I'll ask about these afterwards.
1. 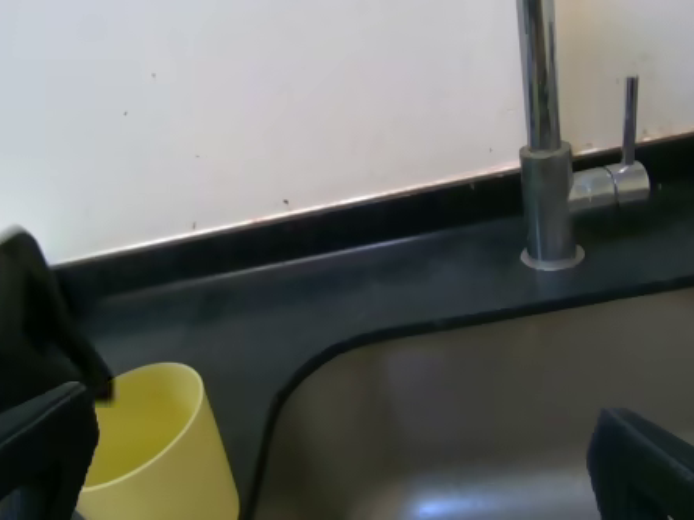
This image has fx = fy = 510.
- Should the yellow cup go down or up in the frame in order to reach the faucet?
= up
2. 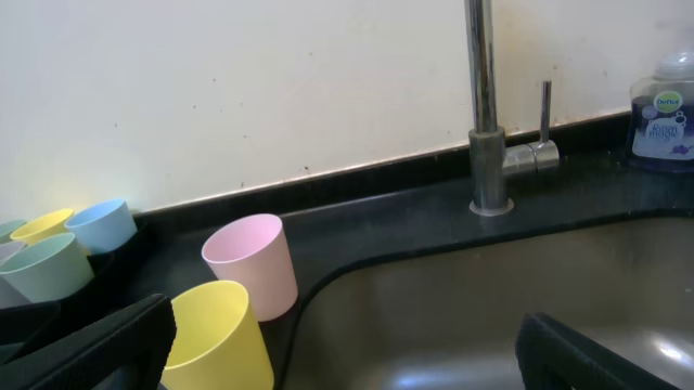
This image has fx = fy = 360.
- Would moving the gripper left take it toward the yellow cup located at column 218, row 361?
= yes
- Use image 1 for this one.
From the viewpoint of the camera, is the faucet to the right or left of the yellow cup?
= right
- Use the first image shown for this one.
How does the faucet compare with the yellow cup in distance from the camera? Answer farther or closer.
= farther
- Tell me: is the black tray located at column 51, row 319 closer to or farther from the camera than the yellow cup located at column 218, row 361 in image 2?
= farther
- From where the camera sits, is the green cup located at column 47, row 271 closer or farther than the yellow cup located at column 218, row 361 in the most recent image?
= farther
